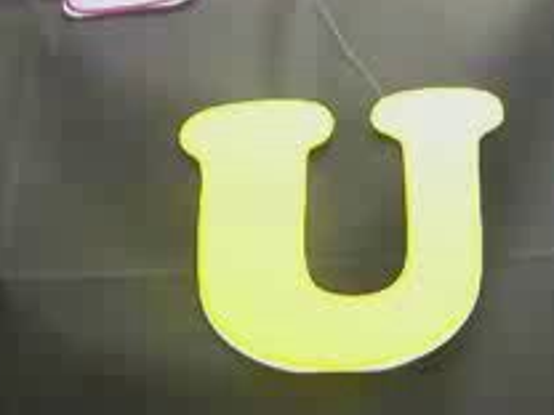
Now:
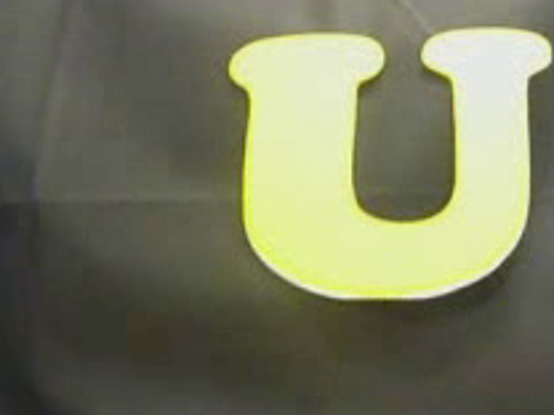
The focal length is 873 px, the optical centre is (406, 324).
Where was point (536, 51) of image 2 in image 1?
[487, 110]
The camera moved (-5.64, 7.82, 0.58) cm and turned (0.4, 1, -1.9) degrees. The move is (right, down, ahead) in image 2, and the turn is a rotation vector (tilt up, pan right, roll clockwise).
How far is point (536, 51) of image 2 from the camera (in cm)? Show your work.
Match in image 1: (487, 110)
Lens distortion: too large to triangulate
Depth: about 84.6 cm
